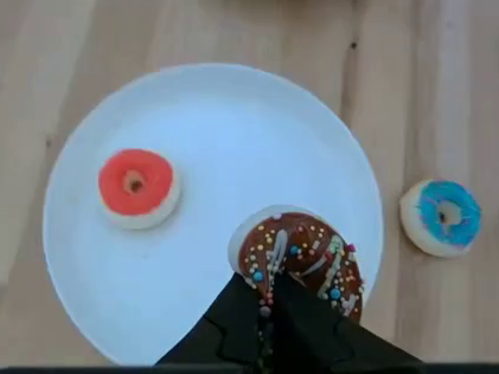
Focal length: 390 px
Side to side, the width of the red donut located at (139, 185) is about 4.8 centimeters.
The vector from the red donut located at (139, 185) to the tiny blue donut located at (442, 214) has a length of 19.7 centimeters.
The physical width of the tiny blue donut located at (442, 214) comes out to 5.0 centimeters.
